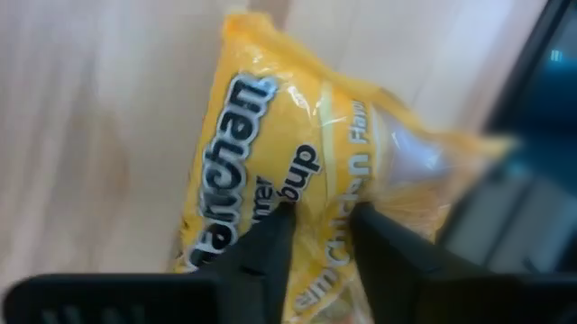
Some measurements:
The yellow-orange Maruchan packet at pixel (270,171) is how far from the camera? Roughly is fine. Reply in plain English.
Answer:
Somewhere near 9 centimeters.
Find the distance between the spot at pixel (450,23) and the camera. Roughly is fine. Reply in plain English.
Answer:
10 centimeters or so.
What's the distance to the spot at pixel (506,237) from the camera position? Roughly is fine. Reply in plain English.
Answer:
The spot at pixel (506,237) sits about 15 centimeters away.
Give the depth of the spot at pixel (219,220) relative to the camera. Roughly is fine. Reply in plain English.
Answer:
Estimated at 9 centimeters.
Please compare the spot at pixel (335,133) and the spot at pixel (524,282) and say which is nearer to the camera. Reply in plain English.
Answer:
I'd say the spot at pixel (524,282).
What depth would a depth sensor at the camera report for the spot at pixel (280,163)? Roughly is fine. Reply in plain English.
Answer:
It's about 9 centimeters away.
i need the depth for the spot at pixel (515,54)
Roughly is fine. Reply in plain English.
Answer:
That's 11 centimeters.
